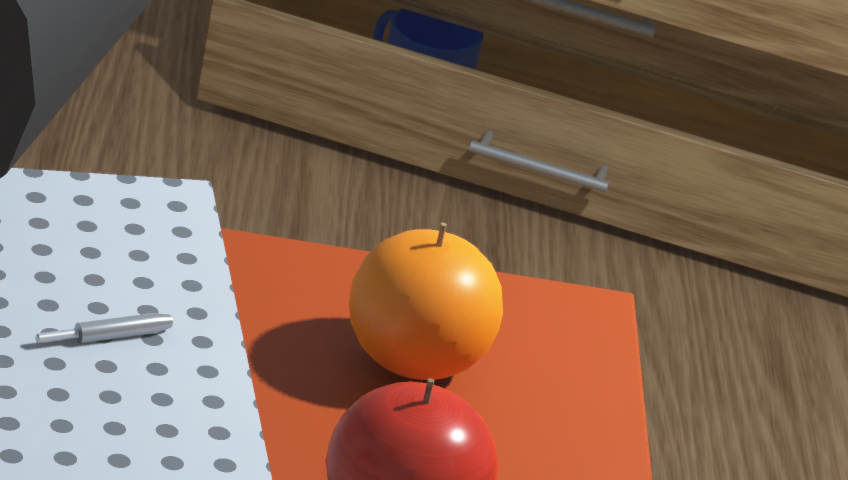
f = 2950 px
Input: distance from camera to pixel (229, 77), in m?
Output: 2.76
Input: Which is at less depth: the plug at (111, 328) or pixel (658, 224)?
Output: plug at (111, 328)
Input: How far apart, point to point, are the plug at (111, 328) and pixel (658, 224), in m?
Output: 1.55
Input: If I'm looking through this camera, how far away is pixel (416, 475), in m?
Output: 1.08
